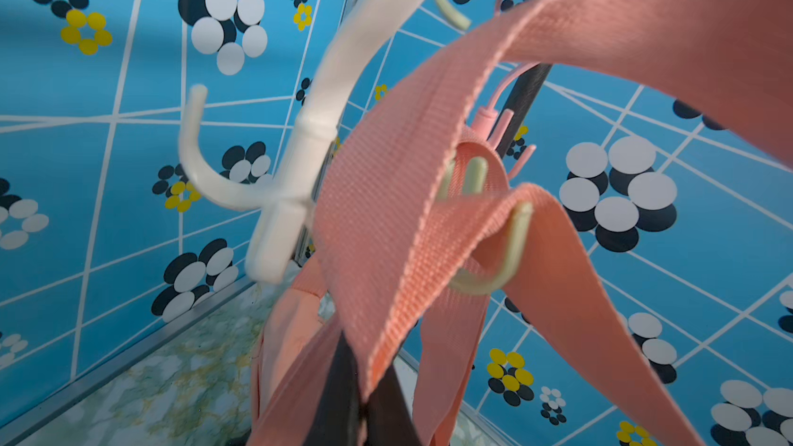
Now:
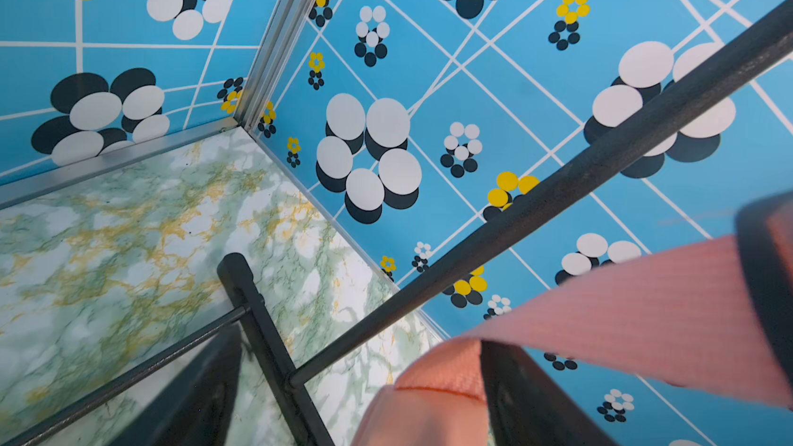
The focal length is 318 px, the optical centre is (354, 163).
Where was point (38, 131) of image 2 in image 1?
[155, 300]
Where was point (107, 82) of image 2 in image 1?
[197, 255]
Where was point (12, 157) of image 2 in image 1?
[140, 323]
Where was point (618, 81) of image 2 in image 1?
[573, 175]
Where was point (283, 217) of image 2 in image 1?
hidden
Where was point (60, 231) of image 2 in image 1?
[170, 376]
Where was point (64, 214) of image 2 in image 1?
[172, 361]
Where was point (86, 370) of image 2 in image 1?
out of view
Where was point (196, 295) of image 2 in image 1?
hidden
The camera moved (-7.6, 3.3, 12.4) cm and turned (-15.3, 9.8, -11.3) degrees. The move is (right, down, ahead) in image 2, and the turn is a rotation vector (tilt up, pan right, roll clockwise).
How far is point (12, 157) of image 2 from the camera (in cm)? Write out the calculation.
Same point in image 1: (140, 323)
Lens distortion: small, but non-square pixels can throw off triangulation
Depth by eye ≈ 34.8 cm
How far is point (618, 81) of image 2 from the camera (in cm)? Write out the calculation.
Same point in image 1: (573, 175)
Lens distortion: small
With the camera's turn undone = (573, 175) rotated by (15.3, -9.8, 11.3) degrees = (504, 127)
Parallax in x = 504 - 618 = -114 px
Pixels from centre = 504 - 354 = 150 px
Depth = (focal length · move right - pixels from centre · move ahead) / parallax = (318 · (-7.6) - 150 · 12.4) / (-114) = (-2416.8 - 1860) / (-114) = -4276.8 / (-114) = 37.5 cm
